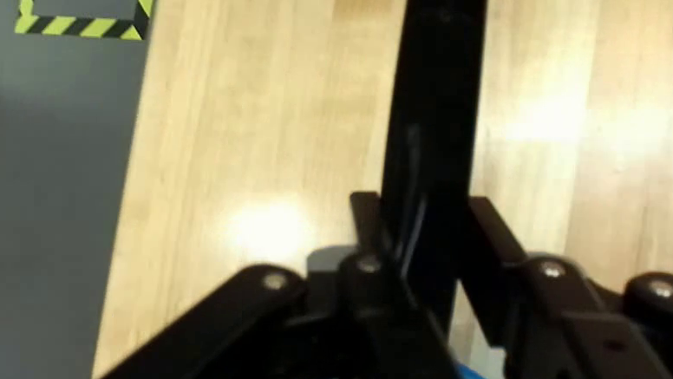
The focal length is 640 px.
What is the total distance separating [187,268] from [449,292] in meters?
0.173

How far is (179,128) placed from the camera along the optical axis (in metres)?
0.308

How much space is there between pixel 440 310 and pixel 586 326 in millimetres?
58

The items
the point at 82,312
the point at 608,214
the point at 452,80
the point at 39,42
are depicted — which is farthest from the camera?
the point at 39,42

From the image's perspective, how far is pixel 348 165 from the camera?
271 millimetres

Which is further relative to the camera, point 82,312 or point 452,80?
point 82,312

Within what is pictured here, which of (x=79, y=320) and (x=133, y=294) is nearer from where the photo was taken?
(x=133, y=294)

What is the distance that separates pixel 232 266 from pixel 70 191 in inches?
59.72

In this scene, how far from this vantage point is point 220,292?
114 millimetres

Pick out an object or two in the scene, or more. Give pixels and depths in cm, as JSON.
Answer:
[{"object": "flat black bar", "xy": [441, 59], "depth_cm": 14.7}]

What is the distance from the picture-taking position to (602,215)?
9.08 inches

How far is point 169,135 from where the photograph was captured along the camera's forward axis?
310 millimetres

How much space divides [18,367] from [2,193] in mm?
481

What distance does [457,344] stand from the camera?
24.5cm

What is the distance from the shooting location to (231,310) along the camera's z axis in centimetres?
10.9

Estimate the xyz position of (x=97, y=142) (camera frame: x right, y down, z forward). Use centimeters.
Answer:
(-62.5, -12.3, 163.5)

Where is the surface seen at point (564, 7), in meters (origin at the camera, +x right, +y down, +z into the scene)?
(0.086, -0.069, 0.242)

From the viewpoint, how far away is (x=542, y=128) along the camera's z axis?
241 mm
